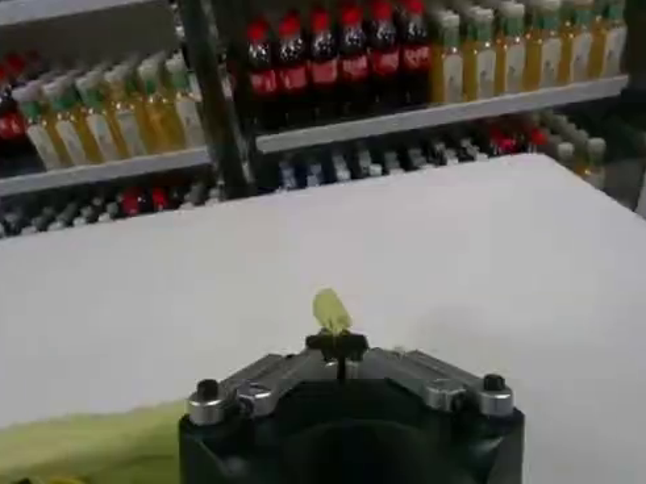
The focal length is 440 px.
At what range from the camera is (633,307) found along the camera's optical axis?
1.056ft

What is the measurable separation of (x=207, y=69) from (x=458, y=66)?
1.820ft

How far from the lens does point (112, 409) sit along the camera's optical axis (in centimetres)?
30.9

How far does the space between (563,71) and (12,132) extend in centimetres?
129.5

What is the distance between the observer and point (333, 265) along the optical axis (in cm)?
42.7

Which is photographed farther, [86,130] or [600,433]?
[86,130]

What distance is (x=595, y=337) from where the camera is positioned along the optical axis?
30.2 cm

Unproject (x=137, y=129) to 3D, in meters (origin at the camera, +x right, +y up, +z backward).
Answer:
(-0.438, 0.265, -1.033)

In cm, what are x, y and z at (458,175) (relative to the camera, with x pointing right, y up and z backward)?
(17.4, 8.5, -55.9)

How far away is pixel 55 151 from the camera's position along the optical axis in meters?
1.051

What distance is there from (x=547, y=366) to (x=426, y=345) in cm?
8.1

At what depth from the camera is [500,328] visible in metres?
0.323

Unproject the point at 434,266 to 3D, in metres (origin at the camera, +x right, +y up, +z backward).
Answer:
(0.103, -0.023, -0.401)

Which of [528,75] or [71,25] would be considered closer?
[528,75]

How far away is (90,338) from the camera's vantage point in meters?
0.383

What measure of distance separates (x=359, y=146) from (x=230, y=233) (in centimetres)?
80.2

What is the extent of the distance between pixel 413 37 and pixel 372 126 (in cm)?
21.0

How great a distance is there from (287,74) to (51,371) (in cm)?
81.6

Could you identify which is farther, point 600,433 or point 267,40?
point 267,40

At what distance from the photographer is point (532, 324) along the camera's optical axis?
12.70 inches

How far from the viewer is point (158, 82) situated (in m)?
1.006

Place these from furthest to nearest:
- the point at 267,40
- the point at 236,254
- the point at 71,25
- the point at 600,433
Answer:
the point at 71,25
the point at 267,40
the point at 236,254
the point at 600,433

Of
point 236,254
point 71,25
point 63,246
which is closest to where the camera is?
point 236,254
